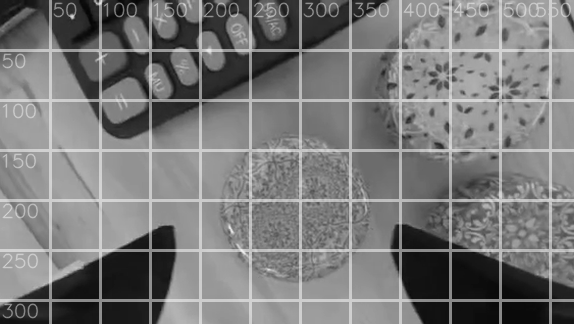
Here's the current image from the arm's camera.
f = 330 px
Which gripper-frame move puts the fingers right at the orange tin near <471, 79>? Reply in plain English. 6.9cm right, 4.9cm up and 3.1cm forward.
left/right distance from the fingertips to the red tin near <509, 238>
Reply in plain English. Should be 8.7cm right.
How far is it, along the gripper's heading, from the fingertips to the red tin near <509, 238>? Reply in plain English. Estimated 1.6cm.
